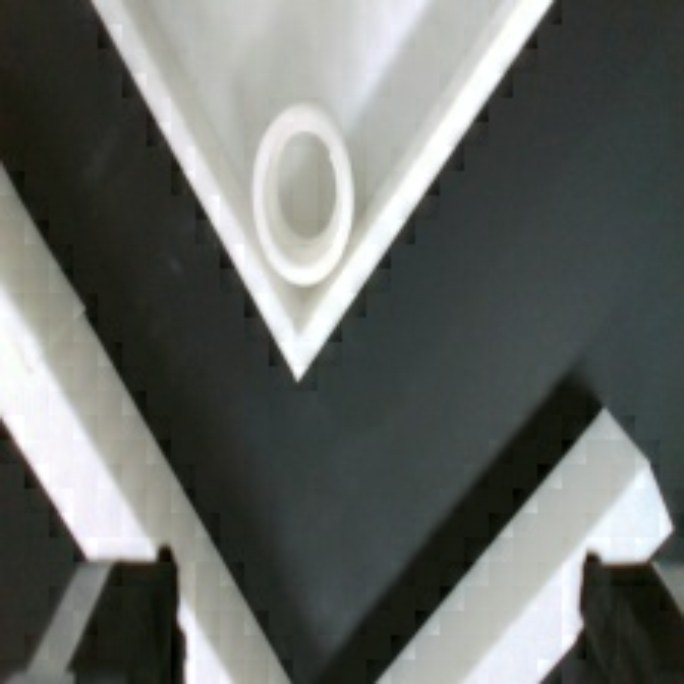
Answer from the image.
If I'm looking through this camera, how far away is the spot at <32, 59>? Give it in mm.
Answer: 171 mm
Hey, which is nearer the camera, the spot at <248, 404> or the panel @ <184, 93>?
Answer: The panel @ <184, 93>
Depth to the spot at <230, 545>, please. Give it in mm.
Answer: 206 mm
